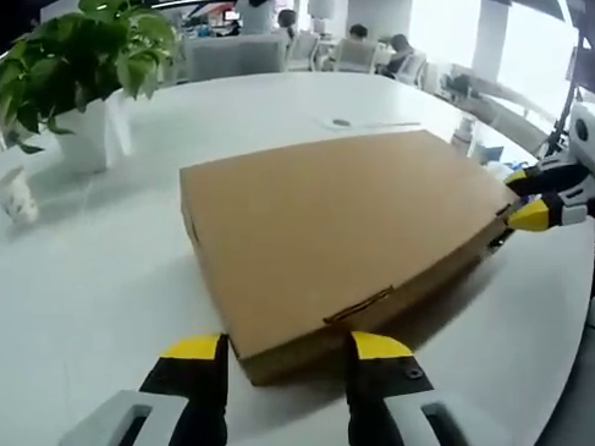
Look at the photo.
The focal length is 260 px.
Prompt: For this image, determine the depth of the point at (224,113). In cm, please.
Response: 53.6 cm

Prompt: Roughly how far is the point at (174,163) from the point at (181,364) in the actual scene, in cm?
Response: 35.6 cm

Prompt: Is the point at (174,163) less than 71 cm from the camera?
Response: yep

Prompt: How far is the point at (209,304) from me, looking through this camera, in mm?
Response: 203 mm

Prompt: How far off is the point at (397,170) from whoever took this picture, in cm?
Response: 20.8 cm

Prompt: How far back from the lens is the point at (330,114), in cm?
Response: 55.7 cm

